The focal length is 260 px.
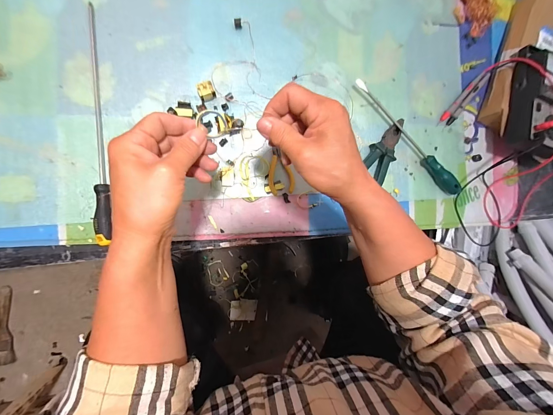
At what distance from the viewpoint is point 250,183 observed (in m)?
0.454

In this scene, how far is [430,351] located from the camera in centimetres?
25.6

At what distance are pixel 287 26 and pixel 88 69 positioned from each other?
0.348 meters

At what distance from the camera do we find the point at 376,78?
0.496m

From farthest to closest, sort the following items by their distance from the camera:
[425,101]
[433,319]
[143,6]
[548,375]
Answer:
[425,101] → [143,6] → [433,319] → [548,375]

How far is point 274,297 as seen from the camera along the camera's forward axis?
0.751m

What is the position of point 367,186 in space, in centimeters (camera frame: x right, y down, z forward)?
(8.3, -2.0, 23.8)

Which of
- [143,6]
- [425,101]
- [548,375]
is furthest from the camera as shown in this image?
[425,101]

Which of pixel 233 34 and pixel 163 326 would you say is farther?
pixel 233 34

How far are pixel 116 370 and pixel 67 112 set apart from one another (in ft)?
1.345

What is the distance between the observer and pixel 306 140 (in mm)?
232

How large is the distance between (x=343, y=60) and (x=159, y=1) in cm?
33.5

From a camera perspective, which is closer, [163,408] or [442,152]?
[163,408]

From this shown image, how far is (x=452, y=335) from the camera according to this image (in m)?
0.248

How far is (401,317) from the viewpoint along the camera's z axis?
274mm

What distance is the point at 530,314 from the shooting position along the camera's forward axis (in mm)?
652

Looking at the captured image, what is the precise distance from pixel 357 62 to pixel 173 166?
1.443 feet

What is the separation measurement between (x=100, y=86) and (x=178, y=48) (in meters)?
0.143

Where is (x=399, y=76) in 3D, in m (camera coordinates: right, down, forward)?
(0.238, -0.254, 0.500)

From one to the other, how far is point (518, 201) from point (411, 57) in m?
0.388

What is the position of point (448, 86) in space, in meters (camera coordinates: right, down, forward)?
(0.349, -0.246, 0.524)

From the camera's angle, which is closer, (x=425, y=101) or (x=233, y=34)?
(x=233, y=34)

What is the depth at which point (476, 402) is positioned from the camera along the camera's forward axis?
20.4 centimetres
